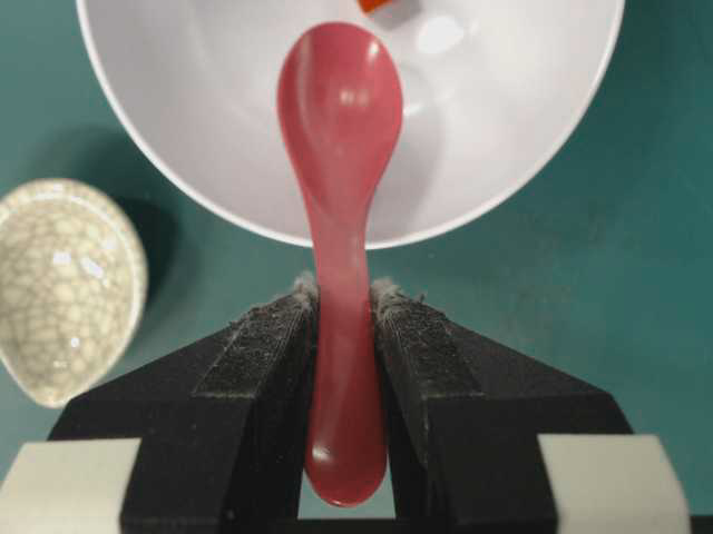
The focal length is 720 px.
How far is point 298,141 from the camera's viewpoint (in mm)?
176

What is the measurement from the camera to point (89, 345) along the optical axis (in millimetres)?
283

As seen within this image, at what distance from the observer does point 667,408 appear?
0.293 metres

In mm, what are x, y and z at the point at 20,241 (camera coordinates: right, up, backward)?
(-124, 13, -270)

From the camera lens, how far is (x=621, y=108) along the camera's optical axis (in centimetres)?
26.8

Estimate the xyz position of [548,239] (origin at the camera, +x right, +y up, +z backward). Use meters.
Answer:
(0.076, 0.014, -0.280)

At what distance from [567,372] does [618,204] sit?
6.9cm

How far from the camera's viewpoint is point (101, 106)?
10.77 inches

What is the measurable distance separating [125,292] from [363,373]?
0.149 m

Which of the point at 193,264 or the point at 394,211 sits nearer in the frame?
the point at 394,211

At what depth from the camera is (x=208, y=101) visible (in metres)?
0.238

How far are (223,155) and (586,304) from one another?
152mm

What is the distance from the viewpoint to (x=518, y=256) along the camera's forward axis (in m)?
0.281

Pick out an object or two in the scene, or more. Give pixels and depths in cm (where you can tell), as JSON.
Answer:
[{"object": "bowl", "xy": [513, 155], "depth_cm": 21.8}, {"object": "block", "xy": [374, 6]}, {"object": "spoon", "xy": [340, 135], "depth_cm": 17.6}]

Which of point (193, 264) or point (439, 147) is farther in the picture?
point (193, 264)

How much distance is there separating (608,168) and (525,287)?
55mm

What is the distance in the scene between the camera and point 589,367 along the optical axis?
29.0 centimetres

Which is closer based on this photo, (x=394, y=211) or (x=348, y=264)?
(x=348, y=264)
